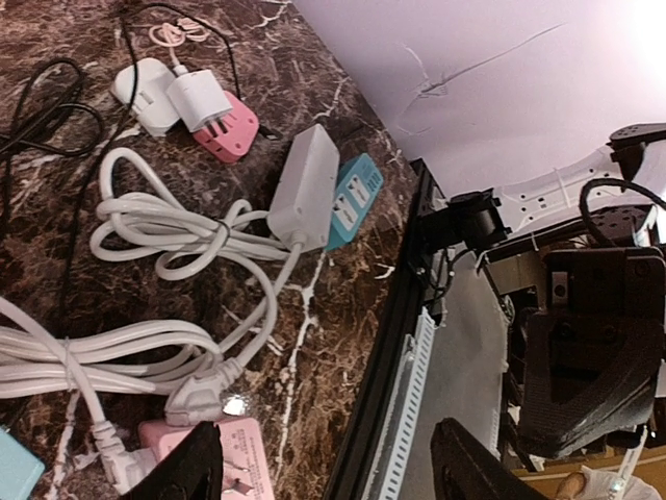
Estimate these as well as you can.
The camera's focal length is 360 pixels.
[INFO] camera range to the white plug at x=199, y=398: 7.1 inches
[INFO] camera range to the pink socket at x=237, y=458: 6.6 inches
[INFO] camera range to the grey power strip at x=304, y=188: 12.2 inches
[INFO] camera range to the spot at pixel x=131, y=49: 10.1 inches
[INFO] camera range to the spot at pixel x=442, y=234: 21.5 inches
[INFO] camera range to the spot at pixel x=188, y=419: 6.7 inches
